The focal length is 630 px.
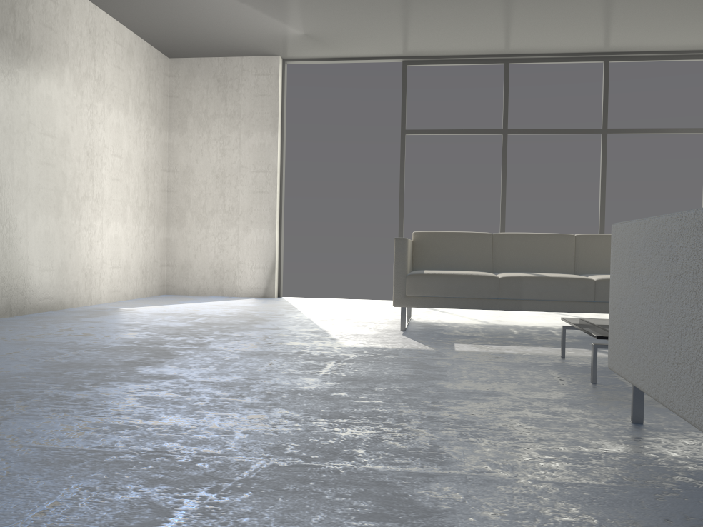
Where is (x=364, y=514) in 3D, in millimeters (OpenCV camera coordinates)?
(25, 469, 1183)

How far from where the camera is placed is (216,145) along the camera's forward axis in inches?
261

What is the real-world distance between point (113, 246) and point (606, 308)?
13.5 ft

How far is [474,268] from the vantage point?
14.8ft

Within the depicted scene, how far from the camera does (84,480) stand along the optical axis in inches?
52.2

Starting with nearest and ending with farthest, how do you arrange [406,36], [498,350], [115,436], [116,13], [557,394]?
1. [115,436]
2. [557,394]
3. [498,350]
4. [116,13]
5. [406,36]

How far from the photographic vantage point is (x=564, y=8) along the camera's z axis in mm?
5105

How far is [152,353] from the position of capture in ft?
9.71

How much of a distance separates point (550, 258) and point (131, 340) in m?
2.81

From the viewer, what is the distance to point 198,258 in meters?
6.67

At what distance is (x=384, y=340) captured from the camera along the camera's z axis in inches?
139

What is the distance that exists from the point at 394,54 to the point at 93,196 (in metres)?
3.21

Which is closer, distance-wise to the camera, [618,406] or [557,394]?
[618,406]

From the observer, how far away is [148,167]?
20.6 feet

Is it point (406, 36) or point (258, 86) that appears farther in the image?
point (258, 86)

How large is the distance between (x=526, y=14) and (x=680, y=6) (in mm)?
1186

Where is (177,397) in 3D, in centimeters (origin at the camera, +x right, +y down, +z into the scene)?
(-57, 44, 209)

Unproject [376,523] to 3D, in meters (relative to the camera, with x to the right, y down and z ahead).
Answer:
(0.05, 0.47, 1.15)

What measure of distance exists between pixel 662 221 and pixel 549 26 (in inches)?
182

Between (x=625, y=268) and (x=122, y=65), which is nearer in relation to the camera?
(x=625, y=268)

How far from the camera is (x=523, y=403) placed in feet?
6.89

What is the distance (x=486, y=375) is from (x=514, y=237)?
2.09 metres

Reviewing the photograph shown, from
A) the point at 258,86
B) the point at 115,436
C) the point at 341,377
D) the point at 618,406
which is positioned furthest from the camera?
the point at 258,86
